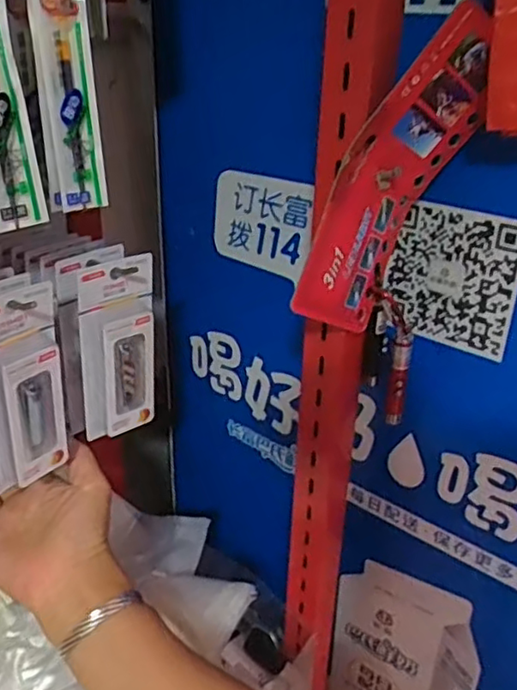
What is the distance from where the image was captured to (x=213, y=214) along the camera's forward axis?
1.735ft

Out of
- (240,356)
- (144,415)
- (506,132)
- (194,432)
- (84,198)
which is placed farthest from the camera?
(194,432)

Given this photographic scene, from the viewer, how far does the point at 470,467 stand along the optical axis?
0.453 meters

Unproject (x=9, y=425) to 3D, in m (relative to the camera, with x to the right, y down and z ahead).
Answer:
(-0.156, 0.050, 0.393)

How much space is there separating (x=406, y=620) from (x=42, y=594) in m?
0.312

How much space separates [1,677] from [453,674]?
0.366 metres

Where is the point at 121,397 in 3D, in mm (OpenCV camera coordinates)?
(-101, 39, 463)

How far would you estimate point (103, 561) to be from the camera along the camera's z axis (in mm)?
423

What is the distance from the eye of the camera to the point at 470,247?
395mm

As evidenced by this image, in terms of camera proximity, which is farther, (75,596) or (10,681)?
(10,681)

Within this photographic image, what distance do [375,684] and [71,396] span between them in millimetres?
402

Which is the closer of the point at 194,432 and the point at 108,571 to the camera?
the point at 108,571

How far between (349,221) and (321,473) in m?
0.191

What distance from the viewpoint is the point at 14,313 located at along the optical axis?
0.379 m

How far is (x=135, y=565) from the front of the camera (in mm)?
562

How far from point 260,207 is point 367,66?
186mm

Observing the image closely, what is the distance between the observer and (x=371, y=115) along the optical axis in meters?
0.324

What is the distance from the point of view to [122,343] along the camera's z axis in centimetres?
44.3

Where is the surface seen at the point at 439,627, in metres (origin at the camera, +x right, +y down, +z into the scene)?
(0.150, 0.234, 0.527)

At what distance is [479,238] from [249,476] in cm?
33.1

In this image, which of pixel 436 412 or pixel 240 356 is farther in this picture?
pixel 240 356

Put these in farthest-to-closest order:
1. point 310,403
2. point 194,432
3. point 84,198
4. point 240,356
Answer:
point 194,432, point 240,356, point 310,403, point 84,198

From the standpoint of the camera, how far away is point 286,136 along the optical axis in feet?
1.482
